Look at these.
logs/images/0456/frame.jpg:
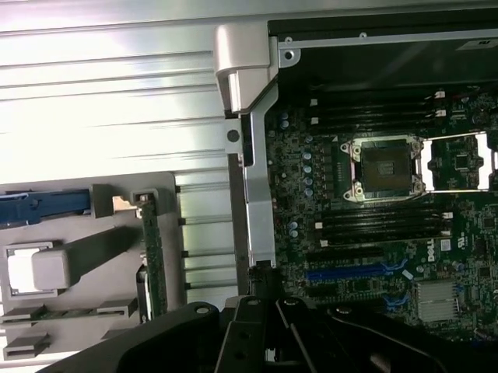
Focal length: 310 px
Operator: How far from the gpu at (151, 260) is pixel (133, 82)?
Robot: 21.3 centimeters.
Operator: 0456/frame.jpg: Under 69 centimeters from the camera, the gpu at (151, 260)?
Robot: Yes.
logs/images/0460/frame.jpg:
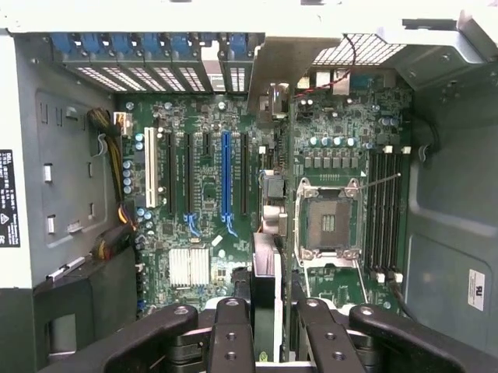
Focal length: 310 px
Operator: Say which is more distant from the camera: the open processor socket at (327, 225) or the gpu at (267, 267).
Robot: The open processor socket.
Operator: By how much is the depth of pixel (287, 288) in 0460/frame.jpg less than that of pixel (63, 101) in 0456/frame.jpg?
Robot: 24.9 centimeters.
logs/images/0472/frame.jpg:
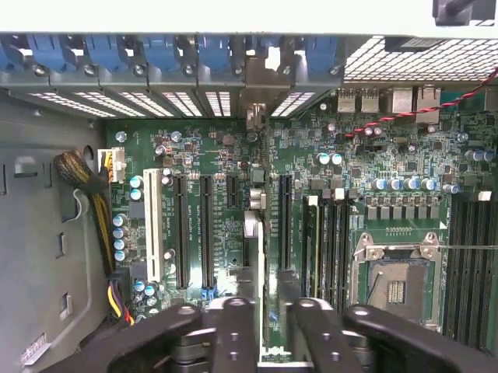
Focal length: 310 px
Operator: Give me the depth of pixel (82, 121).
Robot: 20.8 centimeters.
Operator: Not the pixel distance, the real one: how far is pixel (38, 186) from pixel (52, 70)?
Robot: 6.9 centimeters.
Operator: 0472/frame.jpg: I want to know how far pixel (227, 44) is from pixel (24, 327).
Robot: 16.4 centimeters.
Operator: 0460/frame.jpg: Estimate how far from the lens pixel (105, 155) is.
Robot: 31.3 centimeters.
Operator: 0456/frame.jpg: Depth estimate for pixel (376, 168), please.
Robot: 35.2 centimeters.
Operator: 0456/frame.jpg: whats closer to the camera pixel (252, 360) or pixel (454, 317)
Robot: Pixel (252, 360).
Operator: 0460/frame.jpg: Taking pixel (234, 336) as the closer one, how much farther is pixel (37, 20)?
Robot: 10.0 centimeters.
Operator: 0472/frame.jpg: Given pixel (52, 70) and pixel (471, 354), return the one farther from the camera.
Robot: Pixel (52, 70).
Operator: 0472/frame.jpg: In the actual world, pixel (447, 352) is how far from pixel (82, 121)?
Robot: 22.7 centimeters.
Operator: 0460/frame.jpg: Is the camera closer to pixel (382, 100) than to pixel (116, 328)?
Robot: No.
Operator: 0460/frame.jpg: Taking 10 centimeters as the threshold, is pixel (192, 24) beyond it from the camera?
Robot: Yes.
